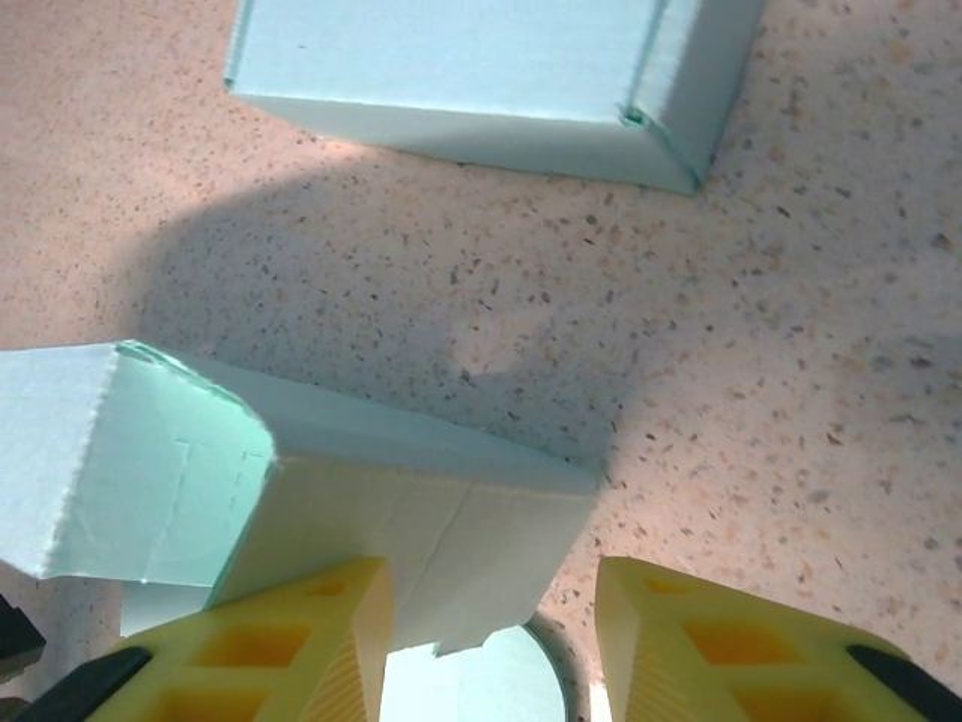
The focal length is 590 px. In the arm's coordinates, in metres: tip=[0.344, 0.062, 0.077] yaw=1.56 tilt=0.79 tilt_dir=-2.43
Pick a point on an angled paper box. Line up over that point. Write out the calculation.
Angled paper box: pixel (603, 89)
Where the gripper would land: (638, 525)
Error right in the picture ≈ 0.012 m, ignoring height (the point only appears left of the landing spot because of the viewpoint)
Error up in the picture ≈ 0.090 m
Picture right, in the arm's axes = (cos(yaw), sin(yaw)) = (cos(1.56), sin(1.56)) = (0.011, 1.000)
Picture up, in the arm's axes = (-sin(yaw), cos(yaw)) = (-1.000, 0.011)
Move = error right · picture right + error up · picture up = 0.012 · (0.011, 1.000) + 0.090 · (-1.000, 0.011) = (-0.090, 0.013) m
New position = tip + move = (0.344, 0.062) + (-0.090, 0.013) = (0.254, 0.075) m
Distance to move = √((-0.090)² + 0.013²) = 0.091 m
Already lined up (within 0.02 m)? 0.091 ≥ 0.02, so no
